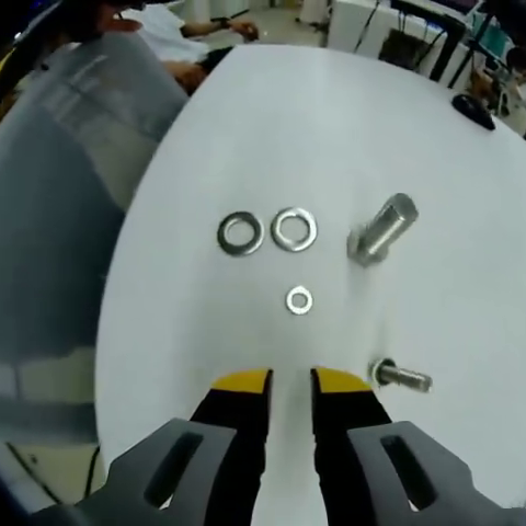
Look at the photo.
(1) Which is more close to camera, the small washer at (299, 298) or the small bolt at (402, 376)?
Solution: small bolt
(2) Edge to edge, how wide is the small washer at (299, 298), in centimetres? Leave out the unit.
Solution: 1.9
